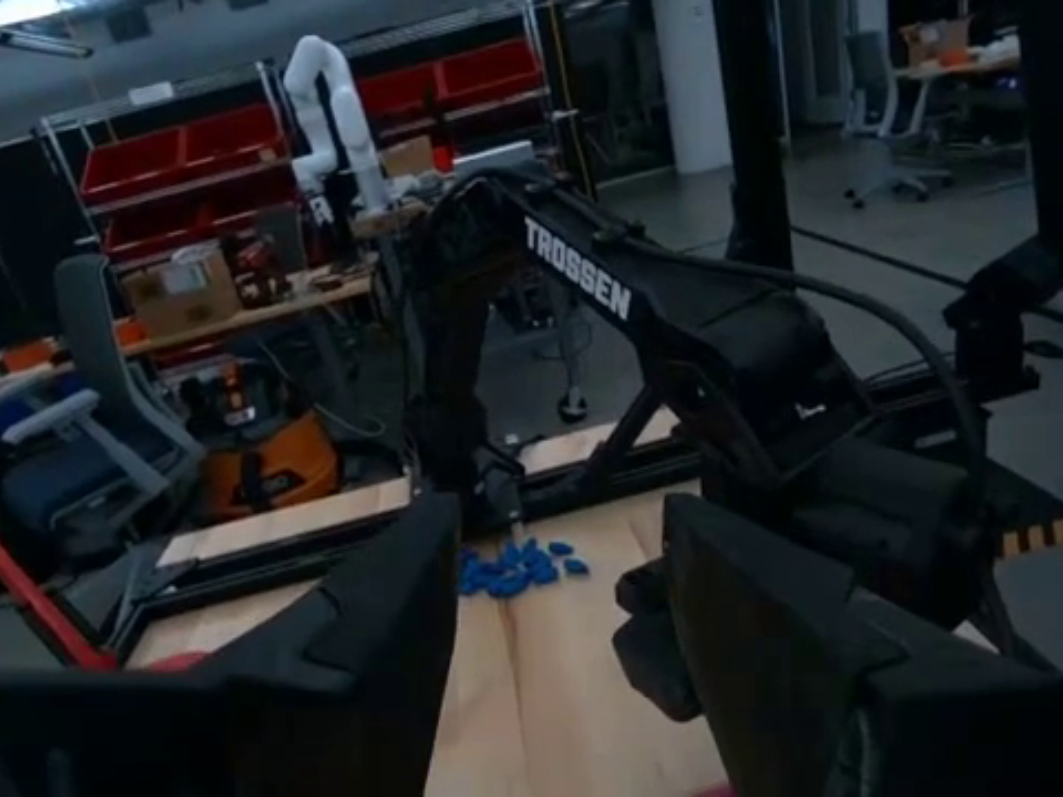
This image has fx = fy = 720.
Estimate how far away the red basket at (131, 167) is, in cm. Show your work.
Actual size ≈ 60.4 cm
Edges: (83, 180), (185, 153)
Size in the image = √((185 − 83)² + (180 − 153)²) = 106 px
Depth = focal length × actual size ÷ size in the image = 720 × 60.4 ÷ 106 = 410.3 cm
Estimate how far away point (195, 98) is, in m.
4.147
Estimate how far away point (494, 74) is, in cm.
406.3
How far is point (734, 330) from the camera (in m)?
0.334
